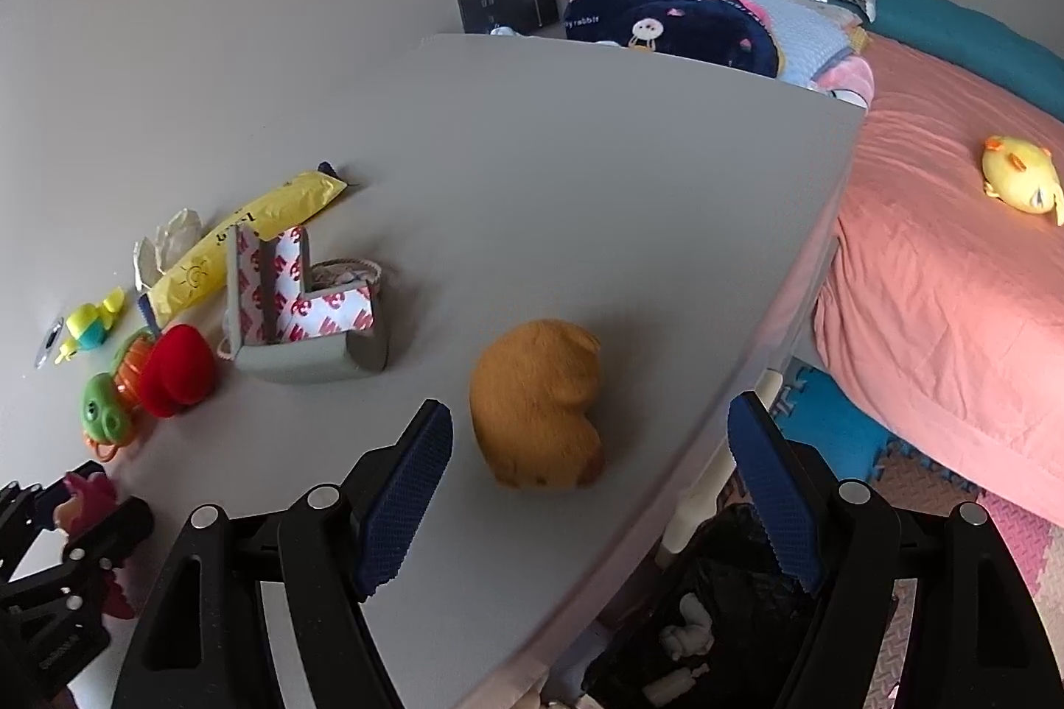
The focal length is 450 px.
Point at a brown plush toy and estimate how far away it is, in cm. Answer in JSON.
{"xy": [534, 385], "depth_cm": 10.9}
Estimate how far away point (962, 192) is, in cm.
60.4
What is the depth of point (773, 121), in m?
0.243
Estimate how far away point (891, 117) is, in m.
0.783
